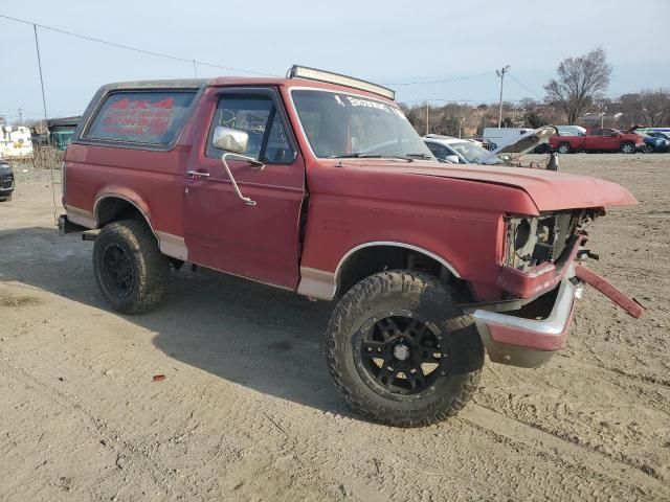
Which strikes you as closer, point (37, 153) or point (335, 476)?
point (335, 476)

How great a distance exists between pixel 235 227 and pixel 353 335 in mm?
1361

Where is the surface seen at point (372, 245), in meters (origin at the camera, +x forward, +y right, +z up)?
(3.24, 0.22, 0.03)

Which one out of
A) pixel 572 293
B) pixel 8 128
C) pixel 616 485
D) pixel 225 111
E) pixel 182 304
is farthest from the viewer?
pixel 8 128

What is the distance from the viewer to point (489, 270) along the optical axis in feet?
9.34

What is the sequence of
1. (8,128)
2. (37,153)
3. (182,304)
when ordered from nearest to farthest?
1. (182,304)
2. (37,153)
3. (8,128)

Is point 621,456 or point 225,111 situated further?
point 225,111

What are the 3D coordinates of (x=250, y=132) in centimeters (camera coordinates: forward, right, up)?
(407, -64, 90)

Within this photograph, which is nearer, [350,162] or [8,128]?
[350,162]

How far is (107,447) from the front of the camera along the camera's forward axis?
3.01 meters

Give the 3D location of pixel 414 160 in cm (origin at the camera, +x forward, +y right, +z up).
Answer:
(411, 61, 69)

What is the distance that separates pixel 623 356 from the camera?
4121mm

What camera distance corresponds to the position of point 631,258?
6883mm

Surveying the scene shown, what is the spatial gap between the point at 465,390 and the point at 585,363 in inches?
59.5

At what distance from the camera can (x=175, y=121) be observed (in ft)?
15.1

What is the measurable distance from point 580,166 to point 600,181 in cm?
2194

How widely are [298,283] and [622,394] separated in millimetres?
2287

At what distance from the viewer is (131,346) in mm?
4363

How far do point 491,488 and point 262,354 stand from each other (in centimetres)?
213

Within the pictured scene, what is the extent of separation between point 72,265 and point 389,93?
15.0 ft

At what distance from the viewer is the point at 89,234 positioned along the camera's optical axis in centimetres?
548

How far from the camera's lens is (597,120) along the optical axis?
69.3 meters

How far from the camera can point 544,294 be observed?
11.1ft
